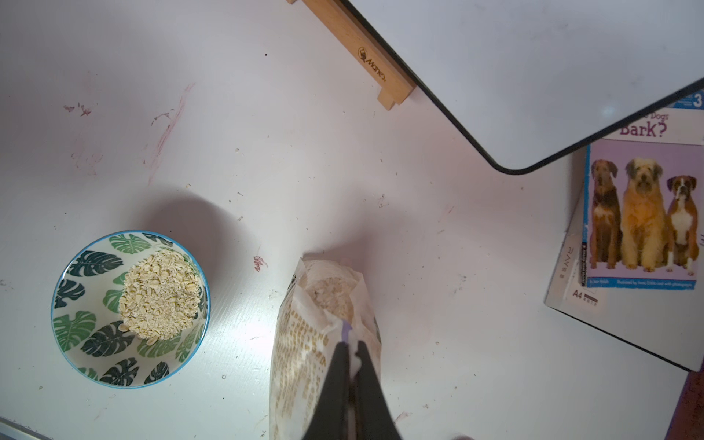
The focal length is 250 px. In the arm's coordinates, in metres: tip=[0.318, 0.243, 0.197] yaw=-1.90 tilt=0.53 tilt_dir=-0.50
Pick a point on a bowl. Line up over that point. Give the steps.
Bowl: pixel (91, 297)
Going straight down, the gripper lands at: (346, 341)
Gap right in the image ≈ -0.215 m
Gap up in the image ≈ -0.012 m (as if seen from straight overhead; perspective puts the point's pixel above the landing spot)
Image right, in the arm's axes = (cos(yaw), sin(yaw)) = (cos(-1.90), sin(-1.90)) = (-0.323, -0.946)
Image up, in the arm's axes = (-sin(yaw), cos(yaw)) = (0.946, -0.323)
Move = gap right × image right + gap up × image up = -0.215 × (-0.323, -0.946) + (-0.012) × (0.946, -0.323) = (0.058, 0.207) m
Goal = tip + move = (0.318, 0.243) + (0.058, 0.207) = (0.376, 0.450) m
Distance to move = √(0.058² + 0.207²) = 0.215 m
Lined up before the move (within 0.02 m)? 0.215 ≥ 0.02, so no
